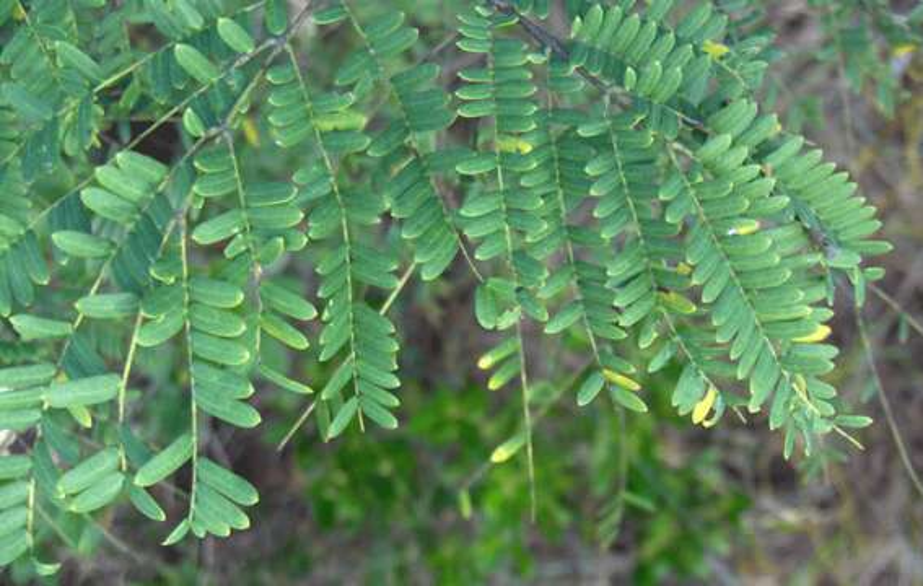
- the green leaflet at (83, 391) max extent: 1.9 cm
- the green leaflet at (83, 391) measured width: 0.7 cm
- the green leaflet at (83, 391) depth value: 43.0 cm
